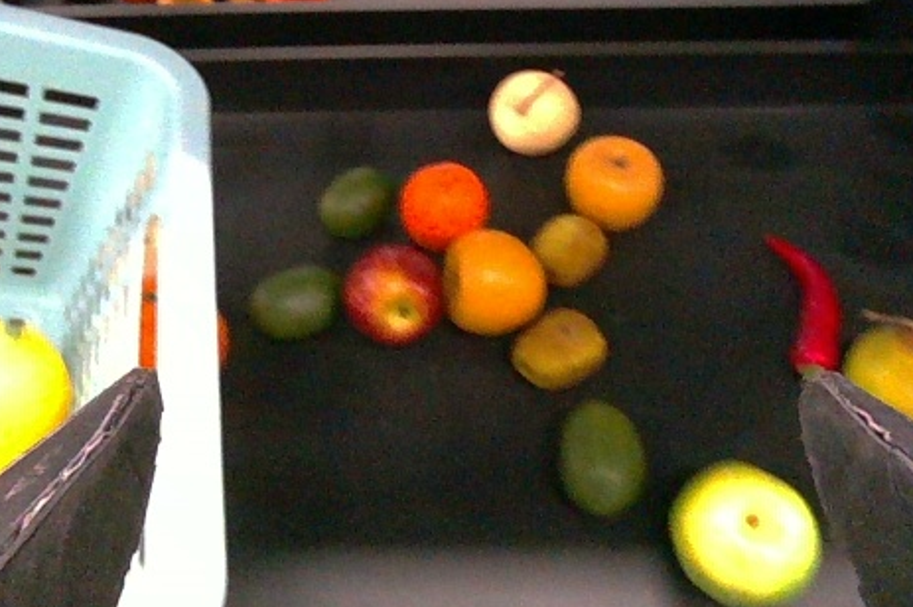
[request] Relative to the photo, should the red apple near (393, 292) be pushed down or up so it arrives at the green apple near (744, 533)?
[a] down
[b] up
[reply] [a]
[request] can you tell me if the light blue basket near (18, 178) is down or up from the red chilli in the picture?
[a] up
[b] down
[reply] [a]
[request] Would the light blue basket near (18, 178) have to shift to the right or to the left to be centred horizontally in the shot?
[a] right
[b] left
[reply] [a]
